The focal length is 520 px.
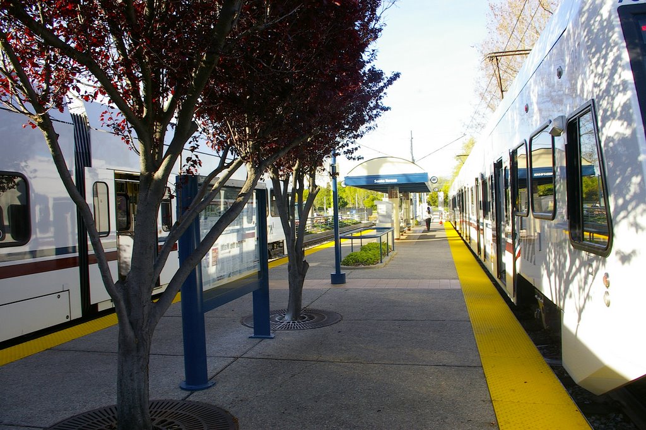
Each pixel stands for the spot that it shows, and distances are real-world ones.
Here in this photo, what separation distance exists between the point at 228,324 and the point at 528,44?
2308 cm

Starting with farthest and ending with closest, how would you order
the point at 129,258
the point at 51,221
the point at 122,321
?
the point at 129,258
the point at 51,221
the point at 122,321

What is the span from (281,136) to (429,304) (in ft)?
13.8

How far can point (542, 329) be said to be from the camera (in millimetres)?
7023

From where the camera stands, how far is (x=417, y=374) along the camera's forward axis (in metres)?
5.00

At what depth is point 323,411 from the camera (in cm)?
418

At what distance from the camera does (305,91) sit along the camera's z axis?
5.05 metres

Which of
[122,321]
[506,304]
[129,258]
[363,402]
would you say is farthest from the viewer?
[129,258]

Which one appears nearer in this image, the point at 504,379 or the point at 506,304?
the point at 504,379

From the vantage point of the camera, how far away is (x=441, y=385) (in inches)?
184

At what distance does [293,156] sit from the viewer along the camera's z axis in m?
6.89

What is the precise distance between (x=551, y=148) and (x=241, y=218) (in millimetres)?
3450

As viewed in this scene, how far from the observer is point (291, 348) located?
5996 millimetres

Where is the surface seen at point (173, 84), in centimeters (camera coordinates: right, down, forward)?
(-118, -103, 409)

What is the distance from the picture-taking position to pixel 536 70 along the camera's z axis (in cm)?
523

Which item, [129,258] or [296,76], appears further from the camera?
[129,258]

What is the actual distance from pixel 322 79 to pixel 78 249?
4.37m

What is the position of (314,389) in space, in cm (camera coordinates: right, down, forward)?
(-8, 157, 466)

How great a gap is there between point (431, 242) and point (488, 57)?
35.7 feet

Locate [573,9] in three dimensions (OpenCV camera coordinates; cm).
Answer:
(187, -153, 387)

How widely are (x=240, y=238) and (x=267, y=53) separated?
231 cm

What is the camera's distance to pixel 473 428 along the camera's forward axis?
3785 mm
